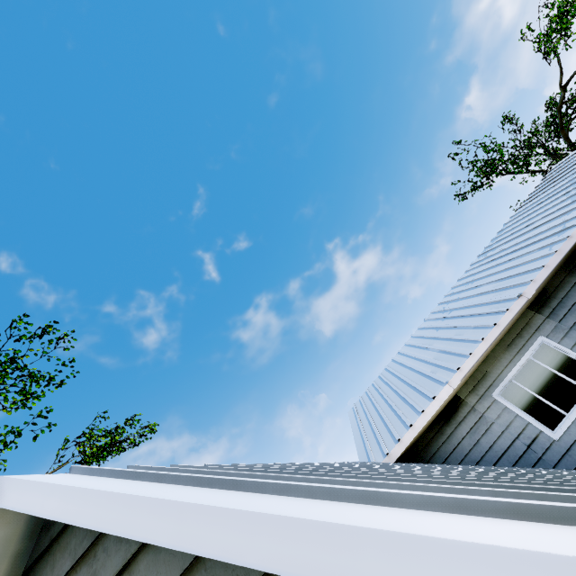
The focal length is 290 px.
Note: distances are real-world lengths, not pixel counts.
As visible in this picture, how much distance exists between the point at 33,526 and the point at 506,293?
10273 mm

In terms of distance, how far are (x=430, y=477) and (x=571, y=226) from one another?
915 cm

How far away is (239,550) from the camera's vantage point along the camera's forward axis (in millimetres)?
924

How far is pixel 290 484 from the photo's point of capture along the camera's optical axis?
1.34 metres

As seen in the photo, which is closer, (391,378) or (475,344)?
(475,344)

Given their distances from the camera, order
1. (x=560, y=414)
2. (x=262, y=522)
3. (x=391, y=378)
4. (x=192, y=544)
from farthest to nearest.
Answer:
(x=391, y=378) > (x=560, y=414) > (x=192, y=544) > (x=262, y=522)

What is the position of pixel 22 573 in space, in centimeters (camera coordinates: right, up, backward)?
(-162, -175, -176)

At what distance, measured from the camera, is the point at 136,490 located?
138 cm

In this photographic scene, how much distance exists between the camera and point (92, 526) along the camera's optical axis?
1.27m

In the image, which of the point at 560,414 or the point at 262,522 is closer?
the point at 262,522

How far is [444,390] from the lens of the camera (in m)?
7.39

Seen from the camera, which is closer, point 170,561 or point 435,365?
point 170,561

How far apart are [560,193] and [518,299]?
6246 millimetres

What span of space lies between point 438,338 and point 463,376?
321 cm

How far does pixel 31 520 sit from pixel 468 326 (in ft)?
32.9

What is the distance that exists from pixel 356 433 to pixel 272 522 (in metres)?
11.0

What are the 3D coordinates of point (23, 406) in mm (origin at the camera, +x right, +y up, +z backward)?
(-8534, -3824, -9305)

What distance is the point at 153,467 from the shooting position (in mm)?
2379

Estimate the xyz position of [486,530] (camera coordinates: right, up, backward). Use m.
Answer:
(0.55, -0.67, -0.79)

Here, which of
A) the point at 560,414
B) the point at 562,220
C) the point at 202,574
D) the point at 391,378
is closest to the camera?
the point at 202,574

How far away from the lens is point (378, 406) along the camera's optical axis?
10.5 m

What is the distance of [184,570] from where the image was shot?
128cm

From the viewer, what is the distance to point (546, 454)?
640cm
